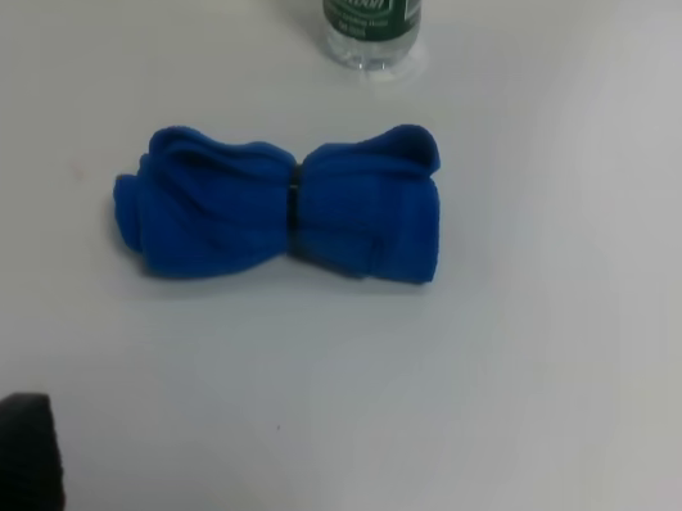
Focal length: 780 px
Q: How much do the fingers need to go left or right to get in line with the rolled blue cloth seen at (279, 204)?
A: Left by 1.5 in.
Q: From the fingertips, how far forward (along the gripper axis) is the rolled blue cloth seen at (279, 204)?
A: 10.3 in.
